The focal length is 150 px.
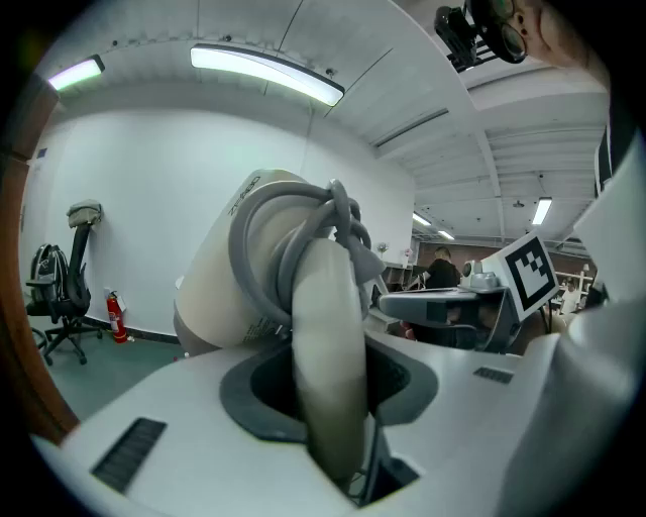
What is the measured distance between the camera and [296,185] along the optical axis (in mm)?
93

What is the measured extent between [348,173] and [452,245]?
16.195 feet

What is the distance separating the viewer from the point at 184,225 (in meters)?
0.943

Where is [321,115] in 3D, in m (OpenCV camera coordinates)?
(-0.031, -1.614, 1.384)

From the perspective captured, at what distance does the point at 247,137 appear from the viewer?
1087 mm

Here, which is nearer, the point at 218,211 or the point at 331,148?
the point at 218,211

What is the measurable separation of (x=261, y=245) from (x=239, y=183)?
1367 mm

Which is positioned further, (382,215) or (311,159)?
(382,215)

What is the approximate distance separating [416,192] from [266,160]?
2786mm

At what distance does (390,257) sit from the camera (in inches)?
81.06

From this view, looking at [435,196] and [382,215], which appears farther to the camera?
[435,196]

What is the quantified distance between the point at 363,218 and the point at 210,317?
184.6 cm

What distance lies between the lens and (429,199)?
2750 mm

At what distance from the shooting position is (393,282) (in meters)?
1.915

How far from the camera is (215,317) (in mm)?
85

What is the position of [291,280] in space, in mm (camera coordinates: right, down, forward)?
(-20, 15, 93)

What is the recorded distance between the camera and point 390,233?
2.023 meters

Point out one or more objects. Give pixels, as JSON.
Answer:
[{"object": "hair dryer", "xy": [302, 293]}]
